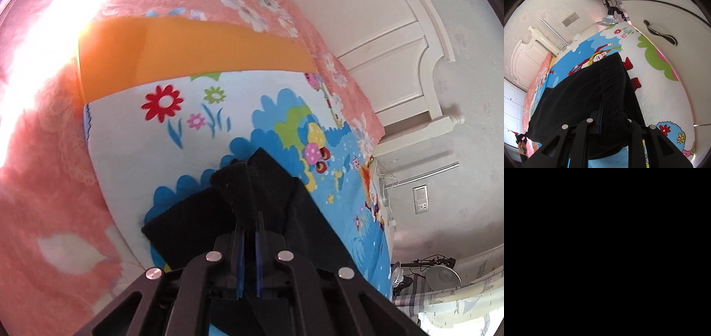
Which sits in front relative to the camera, the lamp seen at 610,19 or the mat seen at 656,93? Answer: The mat.
Which is farther out, the surface at 616,29 or the surface at 548,34? Answer: The surface at 548,34.
Check: the surface at 600,36 nearer than 7.7 inches to camera? Answer yes or no. Answer: No.
is the surface at 636,114 closer than 3 inches to the camera
Answer yes or no. Answer: No.
In this image, which is closer: the surface at 664,128 or the surface at 673,85? Answer: The surface at 664,128.
What's the range from the camera to the surface at 611,144? [inches] Answer: 2.8 inches.
Find the distance between the mat seen at 656,93 and the lamp seen at 610,19. [inches] Answer: 20.6 inches.
How far from the surface at 548,34 is the surface at 616,29? [inches] Answer: 32.6 inches.
